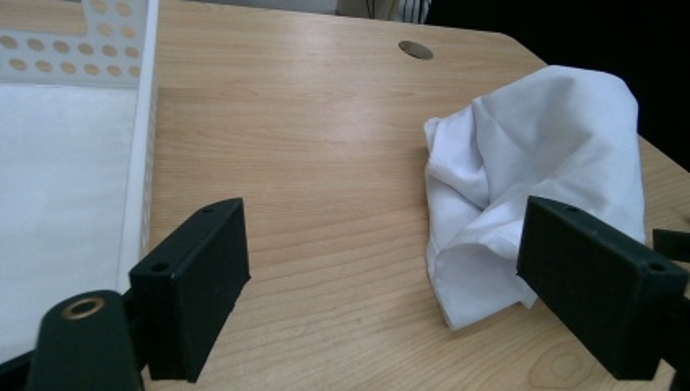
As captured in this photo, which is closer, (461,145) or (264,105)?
(461,145)

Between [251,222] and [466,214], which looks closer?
[251,222]

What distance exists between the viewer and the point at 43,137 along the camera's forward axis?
22.2 centimetres

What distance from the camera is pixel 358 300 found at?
0.666 ft

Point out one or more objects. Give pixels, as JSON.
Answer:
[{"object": "cloth", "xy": [528, 181]}]

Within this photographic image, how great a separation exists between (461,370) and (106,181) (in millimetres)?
234

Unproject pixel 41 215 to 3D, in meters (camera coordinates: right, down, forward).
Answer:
(-0.163, 0.011, 0.188)

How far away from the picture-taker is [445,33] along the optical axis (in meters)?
0.549

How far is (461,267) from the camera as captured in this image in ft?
0.601

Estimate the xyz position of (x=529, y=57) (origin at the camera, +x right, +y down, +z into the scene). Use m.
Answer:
(0.304, -0.224, 0.572)

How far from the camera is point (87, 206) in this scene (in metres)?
0.199

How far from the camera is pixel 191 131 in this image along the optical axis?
0.262m

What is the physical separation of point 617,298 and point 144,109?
0.578ft

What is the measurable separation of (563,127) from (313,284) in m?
0.173

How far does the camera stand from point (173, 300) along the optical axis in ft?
0.206

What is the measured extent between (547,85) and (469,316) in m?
0.158

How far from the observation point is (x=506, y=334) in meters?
0.212

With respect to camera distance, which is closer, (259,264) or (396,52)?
(259,264)
